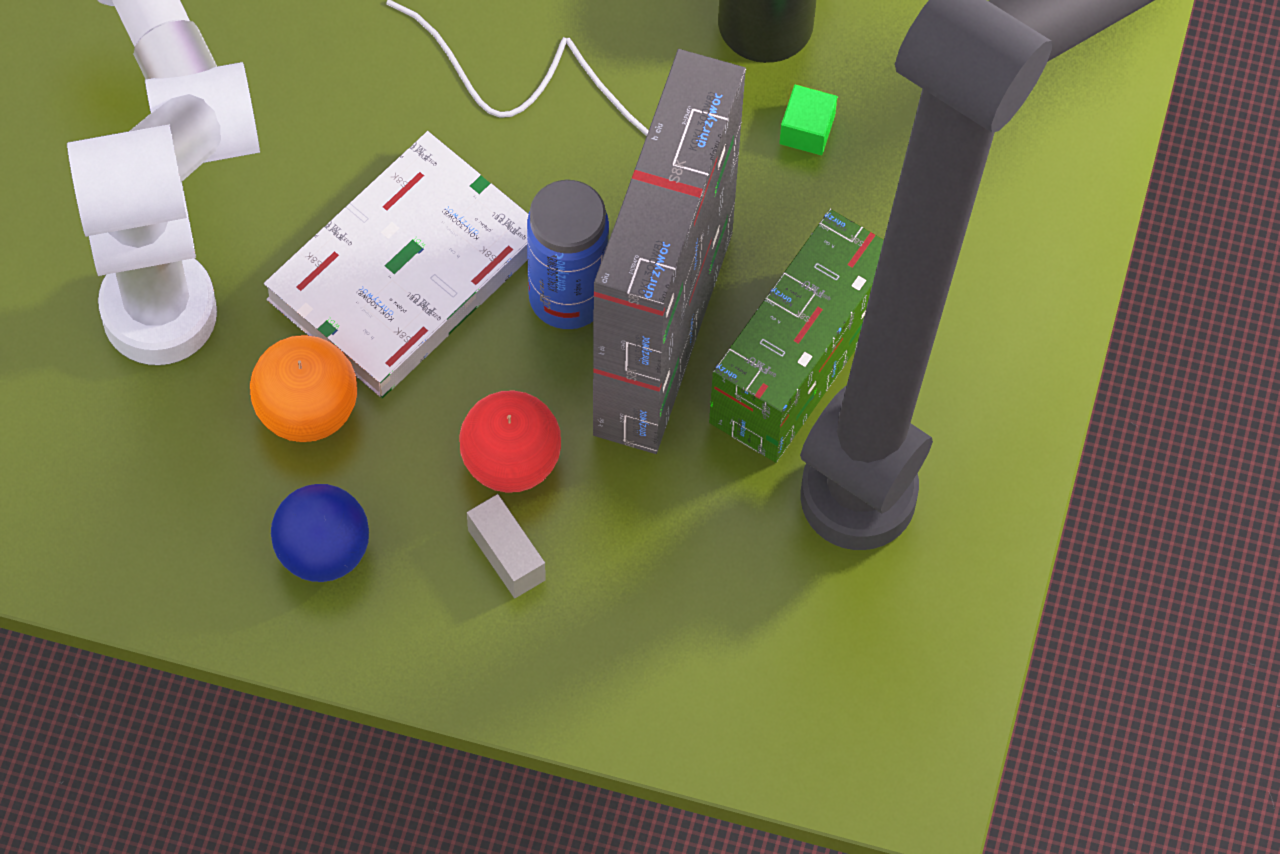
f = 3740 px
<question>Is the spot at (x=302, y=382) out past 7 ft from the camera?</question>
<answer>yes</answer>
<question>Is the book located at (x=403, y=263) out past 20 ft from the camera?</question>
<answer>no</answer>
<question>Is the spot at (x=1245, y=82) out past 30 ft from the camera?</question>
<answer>no</answer>
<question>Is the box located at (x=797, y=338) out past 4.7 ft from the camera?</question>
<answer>yes</answer>
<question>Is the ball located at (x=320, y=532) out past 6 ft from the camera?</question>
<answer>yes</answer>
